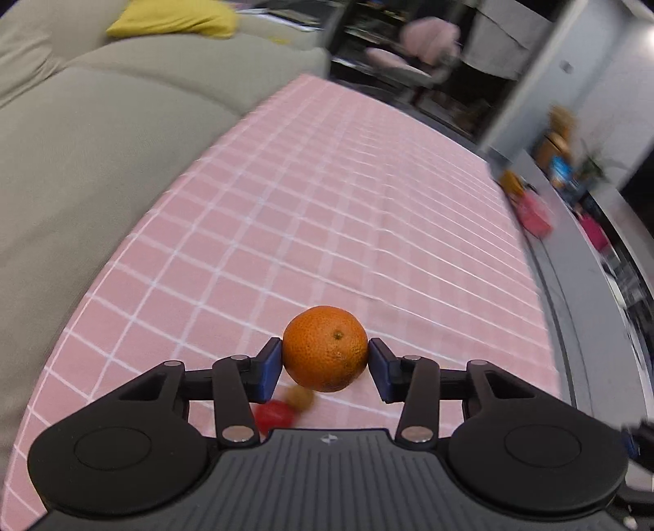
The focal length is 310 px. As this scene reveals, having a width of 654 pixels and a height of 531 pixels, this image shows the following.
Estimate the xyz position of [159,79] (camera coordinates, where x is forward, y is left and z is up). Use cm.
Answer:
(47.0, 35.6, 40.5)

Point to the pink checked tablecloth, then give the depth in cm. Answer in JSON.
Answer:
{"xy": [347, 229], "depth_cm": 36.8}

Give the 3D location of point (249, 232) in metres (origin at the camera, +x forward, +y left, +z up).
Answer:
(0.310, 0.082, 0.042)

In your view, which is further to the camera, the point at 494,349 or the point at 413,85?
the point at 413,85

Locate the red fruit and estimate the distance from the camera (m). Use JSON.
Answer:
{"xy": [274, 415], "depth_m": 0.191}

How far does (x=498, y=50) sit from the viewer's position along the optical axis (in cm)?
206.0

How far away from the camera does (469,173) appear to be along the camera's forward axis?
682 millimetres

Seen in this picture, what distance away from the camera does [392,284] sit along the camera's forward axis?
338 mm

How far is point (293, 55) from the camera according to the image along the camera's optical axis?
86.6 cm

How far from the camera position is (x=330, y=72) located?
81.01 inches

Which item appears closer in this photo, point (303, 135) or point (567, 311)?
point (303, 135)

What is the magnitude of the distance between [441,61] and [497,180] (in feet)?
3.380

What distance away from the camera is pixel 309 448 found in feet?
0.173

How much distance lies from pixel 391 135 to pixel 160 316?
0.596 m

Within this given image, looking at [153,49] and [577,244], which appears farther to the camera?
[577,244]

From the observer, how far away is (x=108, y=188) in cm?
27.8

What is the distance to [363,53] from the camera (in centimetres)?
198.8

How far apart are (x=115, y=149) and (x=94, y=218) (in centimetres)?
13.0

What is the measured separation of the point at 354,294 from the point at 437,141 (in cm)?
63.8
